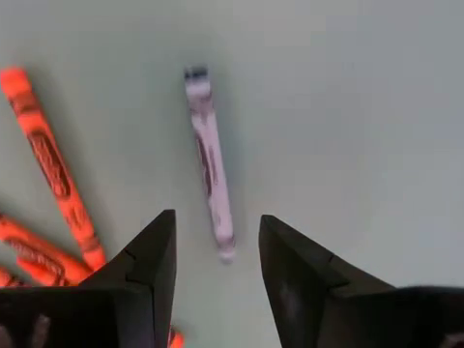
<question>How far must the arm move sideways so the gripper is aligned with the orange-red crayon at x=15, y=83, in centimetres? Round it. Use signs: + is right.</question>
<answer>-7</answer>
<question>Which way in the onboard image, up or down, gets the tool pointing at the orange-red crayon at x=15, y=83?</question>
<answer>up</answer>
